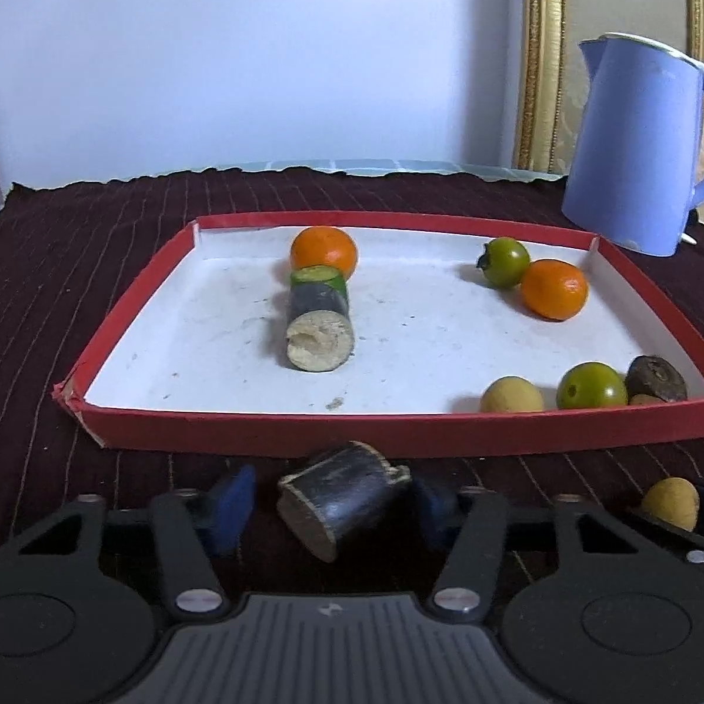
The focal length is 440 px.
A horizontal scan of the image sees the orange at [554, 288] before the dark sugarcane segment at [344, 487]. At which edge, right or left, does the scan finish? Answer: left
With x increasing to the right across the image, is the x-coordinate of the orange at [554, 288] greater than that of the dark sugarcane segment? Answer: yes
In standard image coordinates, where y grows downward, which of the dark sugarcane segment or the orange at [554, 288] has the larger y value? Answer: the dark sugarcane segment
